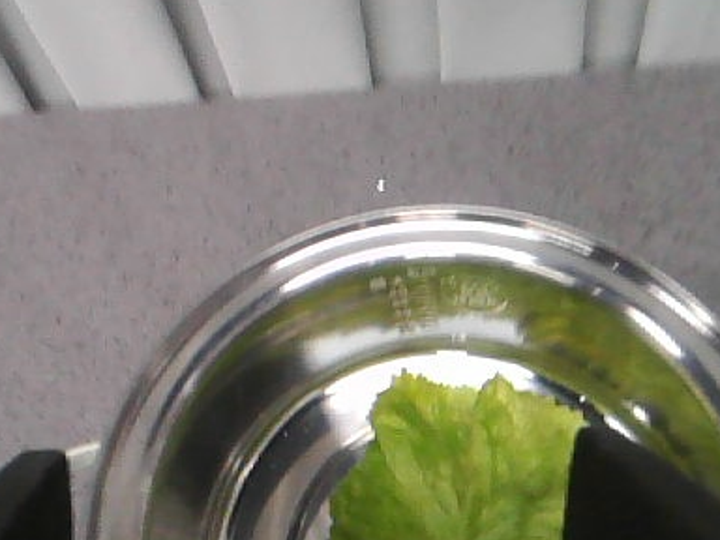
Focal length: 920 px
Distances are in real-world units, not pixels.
Prompt: distance from the spot at x=585, y=522 to the spot at x=332, y=19? Use a full sentence.
Response: A string stretched from the spot at x=585, y=522 to the spot at x=332, y=19 would measure 19.0 inches.

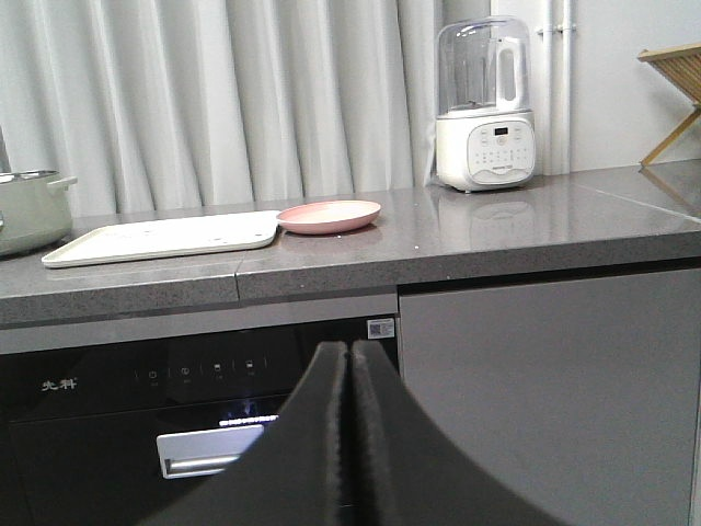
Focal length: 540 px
Prompt: distance from the spot at x=269, y=138 to the spot at x=197, y=396? Use a full sentence.
Response: A string stretched from the spot at x=269, y=138 to the spot at x=197, y=396 would measure 28.6 inches.

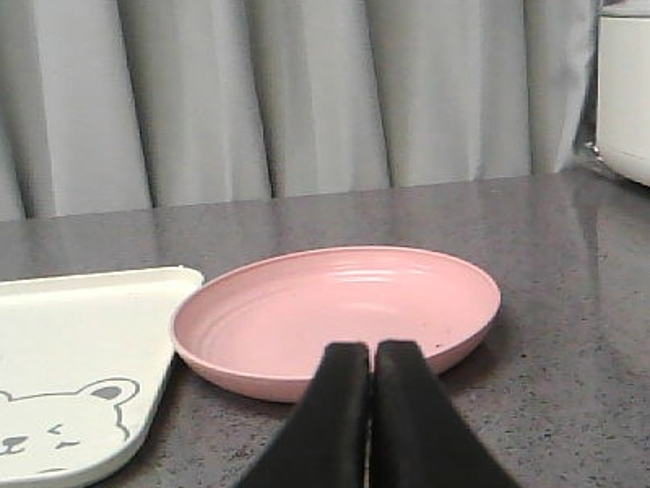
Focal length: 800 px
Prompt: distance from the spot at x=114, y=116 to the spot at x=251, y=350? Use a full sentence.
Response: A string stretched from the spot at x=114, y=116 to the spot at x=251, y=350 would measure 17.0 inches.

